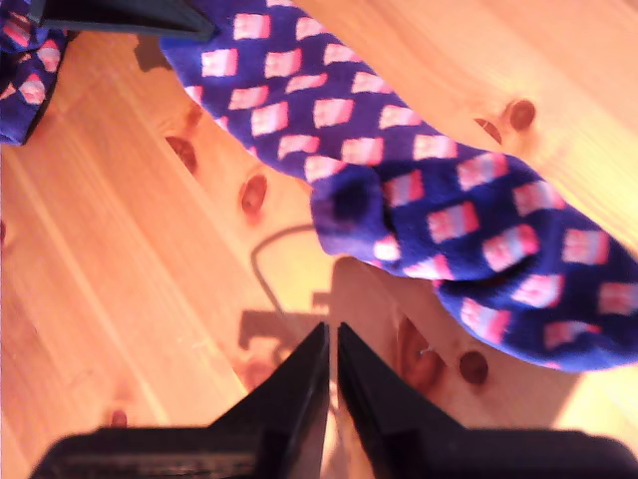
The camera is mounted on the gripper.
| depth reading for the point at (149, 391) | 10.3 inches |
| the point at (454, 51) depth (from camera) | 9.8 inches |
| the point at (21, 291) depth from viewpoint | 11.7 inches |
